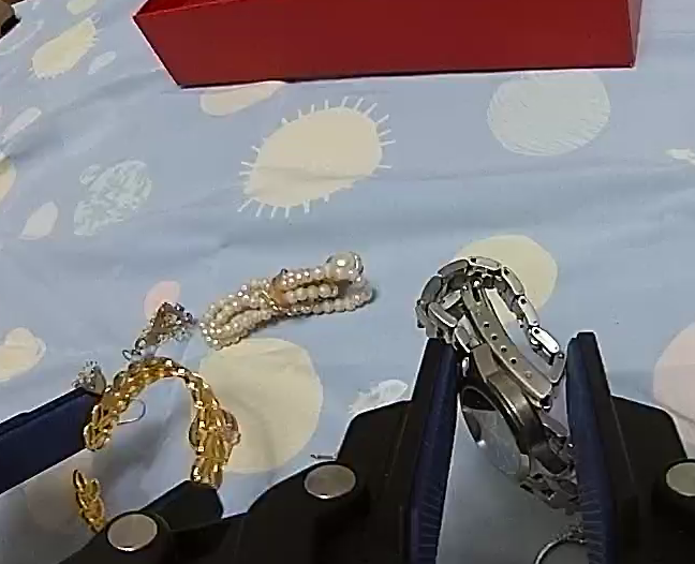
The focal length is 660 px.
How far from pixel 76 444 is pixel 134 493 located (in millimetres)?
34

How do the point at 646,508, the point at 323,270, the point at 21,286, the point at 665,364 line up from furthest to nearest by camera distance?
1. the point at 21,286
2. the point at 323,270
3. the point at 665,364
4. the point at 646,508

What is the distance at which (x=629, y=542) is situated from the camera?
0.228 ft

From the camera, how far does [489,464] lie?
17.2cm

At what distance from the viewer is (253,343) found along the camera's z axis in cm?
23.0

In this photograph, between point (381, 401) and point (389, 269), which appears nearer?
point (381, 401)

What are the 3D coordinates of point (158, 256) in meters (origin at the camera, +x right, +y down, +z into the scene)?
(-0.082, -0.009, 0.276)

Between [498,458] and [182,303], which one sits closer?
[498,458]

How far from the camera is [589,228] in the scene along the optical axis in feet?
0.644

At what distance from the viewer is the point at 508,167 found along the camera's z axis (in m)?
0.223

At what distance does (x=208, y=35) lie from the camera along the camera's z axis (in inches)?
11.75

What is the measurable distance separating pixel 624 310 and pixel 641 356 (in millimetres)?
16

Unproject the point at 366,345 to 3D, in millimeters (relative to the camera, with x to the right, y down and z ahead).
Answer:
(6, 20, 210)

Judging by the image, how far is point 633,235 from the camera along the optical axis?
0.188m

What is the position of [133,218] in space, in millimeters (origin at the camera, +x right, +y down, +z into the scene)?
(-102, -27, 300)

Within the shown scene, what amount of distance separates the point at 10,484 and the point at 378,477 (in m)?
0.146

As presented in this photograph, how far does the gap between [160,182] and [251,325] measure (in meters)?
0.111

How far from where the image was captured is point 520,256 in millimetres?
202

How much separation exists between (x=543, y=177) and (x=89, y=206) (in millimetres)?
228

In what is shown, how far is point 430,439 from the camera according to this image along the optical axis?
0.306ft

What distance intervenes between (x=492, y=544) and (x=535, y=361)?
6.5cm

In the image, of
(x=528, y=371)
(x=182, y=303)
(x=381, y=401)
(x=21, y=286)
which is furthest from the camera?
(x=21, y=286)

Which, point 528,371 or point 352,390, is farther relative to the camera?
point 352,390
